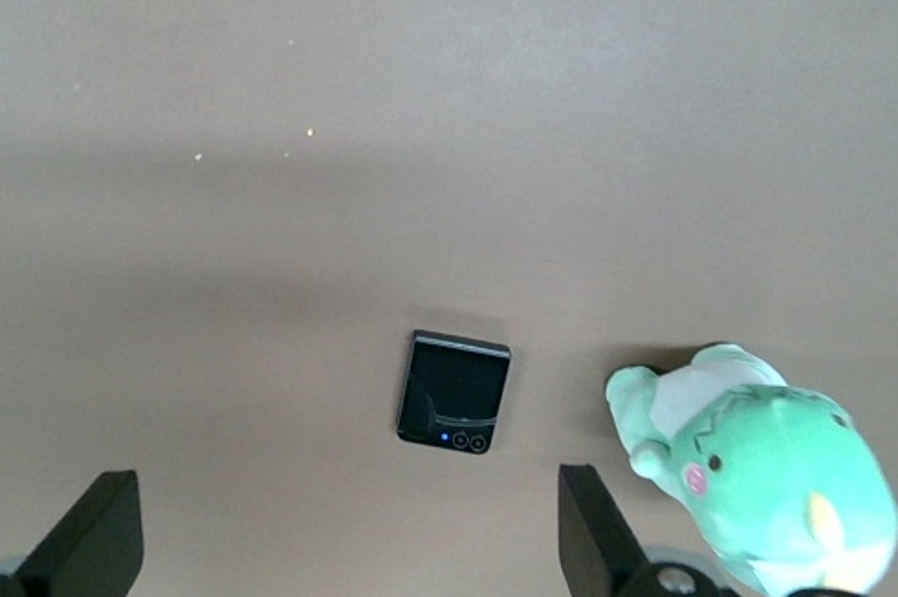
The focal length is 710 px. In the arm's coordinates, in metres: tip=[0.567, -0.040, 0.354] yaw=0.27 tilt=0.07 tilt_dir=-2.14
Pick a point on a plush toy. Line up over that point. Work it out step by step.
Plush toy: at (781, 484)
Where the gripper would land: (401, 227)
Offset right in the picture ≈ 0.191 m
Offset up in the picture ≈ -0.098 m
Picture right, in the arm's axes = (cos(yaw), sin(yaw)) = (cos(0.27), sin(0.27)) = (0.964, 0.267)
Picture up, in the arm's axes = (-sin(yaw), cos(yaw)) = (-0.267, 0.964)
Move = offset right × picture right + offset up × picture up = 0.191 × (0.964, 0.267) + (-0.098) × (-0.267, 0.964) = (0.210, -0.043) m
Goal = tip + move = (0.567, -0.040) + (0.210, -0.043) = (0.777, -0.083) m
Distance to move = √(0.210² + (-0.043)²) = 0.214 m
Lined up already (within 0.02 m)? 0.214 ≥ 0.02, so no
